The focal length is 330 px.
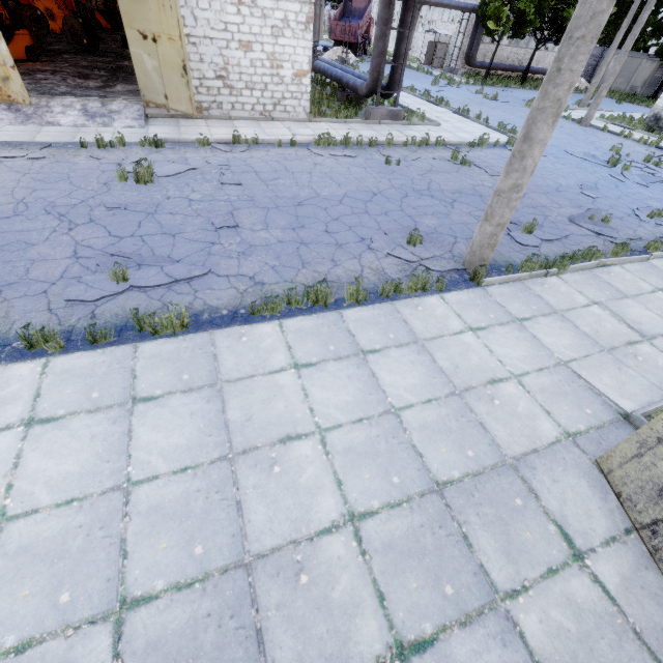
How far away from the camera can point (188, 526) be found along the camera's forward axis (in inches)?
120

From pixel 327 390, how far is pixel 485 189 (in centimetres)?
949

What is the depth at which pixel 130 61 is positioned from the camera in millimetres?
18281

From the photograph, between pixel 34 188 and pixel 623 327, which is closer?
pixel 623 327

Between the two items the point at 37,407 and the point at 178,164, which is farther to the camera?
the point at 178,164

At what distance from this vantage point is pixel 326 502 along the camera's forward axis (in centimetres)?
333

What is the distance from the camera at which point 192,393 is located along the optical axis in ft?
13.4

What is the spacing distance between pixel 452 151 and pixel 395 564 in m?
13.1

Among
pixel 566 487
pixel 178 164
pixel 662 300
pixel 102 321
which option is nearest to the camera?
pixel 566 487

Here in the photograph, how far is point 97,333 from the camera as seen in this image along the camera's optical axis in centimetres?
437

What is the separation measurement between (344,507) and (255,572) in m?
0.96

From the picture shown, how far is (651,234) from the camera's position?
30.2 ft

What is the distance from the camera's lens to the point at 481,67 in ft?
116

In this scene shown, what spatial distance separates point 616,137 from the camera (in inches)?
752

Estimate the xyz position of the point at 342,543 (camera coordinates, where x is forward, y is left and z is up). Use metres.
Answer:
(3.09, -0.10, -1.97)

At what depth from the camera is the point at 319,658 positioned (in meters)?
2.53

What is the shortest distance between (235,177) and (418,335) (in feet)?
22.7

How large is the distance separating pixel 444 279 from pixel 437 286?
48 cm

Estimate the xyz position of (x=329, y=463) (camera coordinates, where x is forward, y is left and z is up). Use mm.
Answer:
(3623, 17, -1444)

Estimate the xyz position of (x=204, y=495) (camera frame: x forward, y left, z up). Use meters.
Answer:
(3.26, 1.25, -1.62)

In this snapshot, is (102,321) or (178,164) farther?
(178,164)

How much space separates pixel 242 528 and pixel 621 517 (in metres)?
3.93

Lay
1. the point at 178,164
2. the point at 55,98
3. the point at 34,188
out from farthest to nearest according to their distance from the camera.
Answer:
the point at 55,98 → the point at 178,164 → the point at 34,188
